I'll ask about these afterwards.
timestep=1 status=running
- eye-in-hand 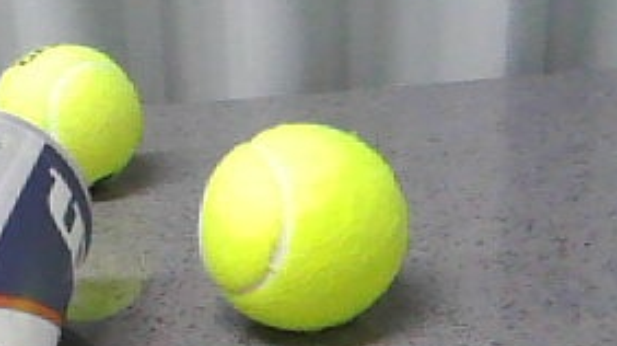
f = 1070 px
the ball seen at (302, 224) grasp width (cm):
6.5
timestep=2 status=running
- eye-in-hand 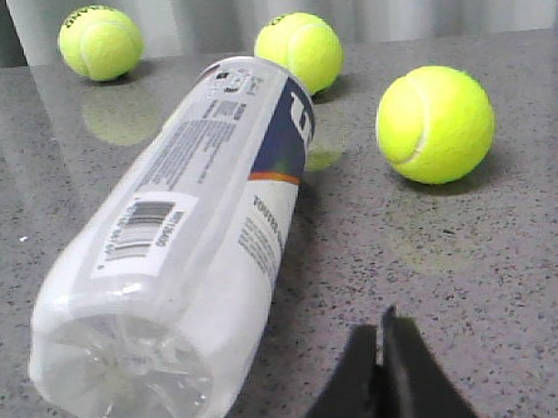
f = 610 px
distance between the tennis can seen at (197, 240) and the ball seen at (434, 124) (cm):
15.8
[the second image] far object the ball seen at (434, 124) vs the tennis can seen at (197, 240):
ball
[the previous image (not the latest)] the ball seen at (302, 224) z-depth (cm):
31.9
